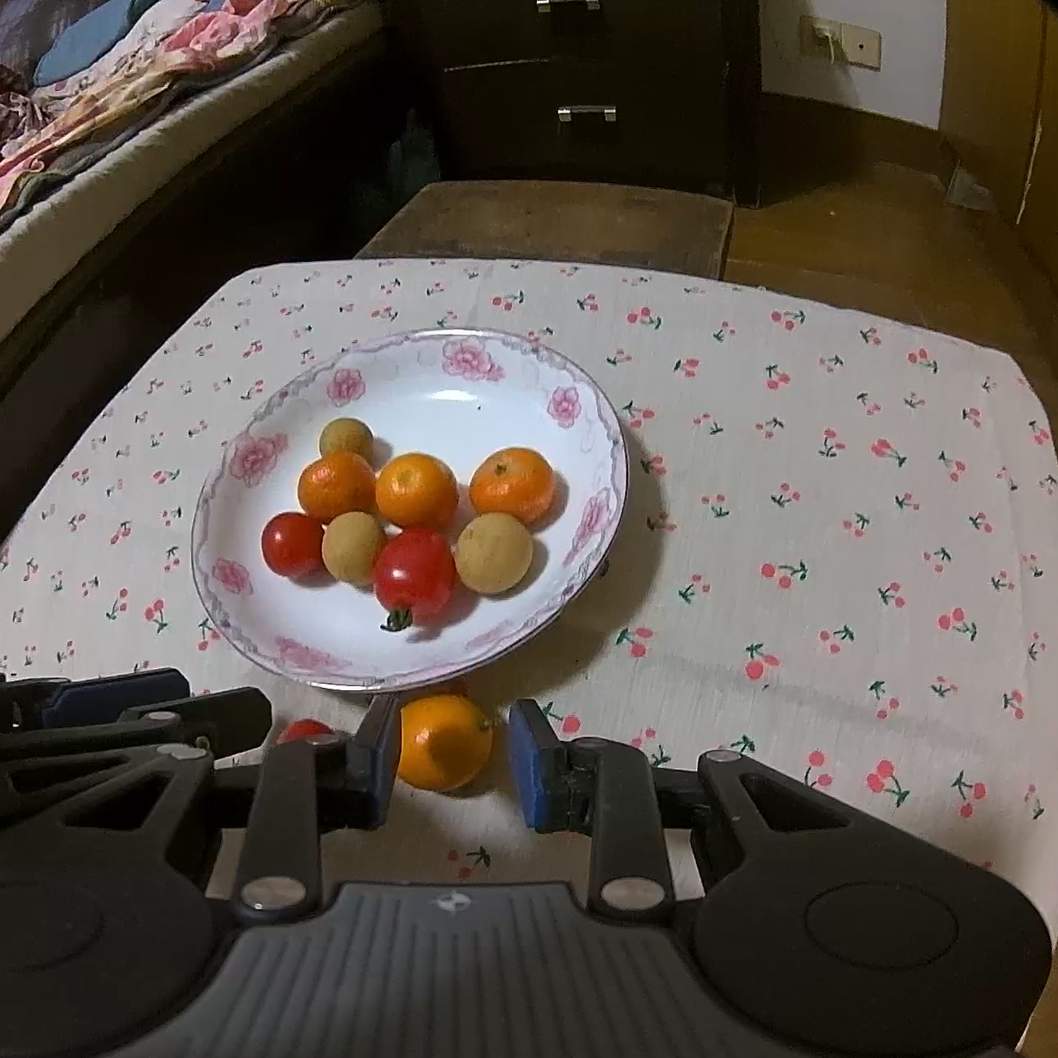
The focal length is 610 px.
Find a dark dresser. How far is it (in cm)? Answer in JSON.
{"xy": [580, 90], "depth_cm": 71.8}
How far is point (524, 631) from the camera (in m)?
0.193
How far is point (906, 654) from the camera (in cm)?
18.3
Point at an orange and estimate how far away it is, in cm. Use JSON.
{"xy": [444, 731], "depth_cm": 18.9}
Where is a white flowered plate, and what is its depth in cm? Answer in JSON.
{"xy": [448, 394], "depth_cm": 29.2}
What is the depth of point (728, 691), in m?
0.198
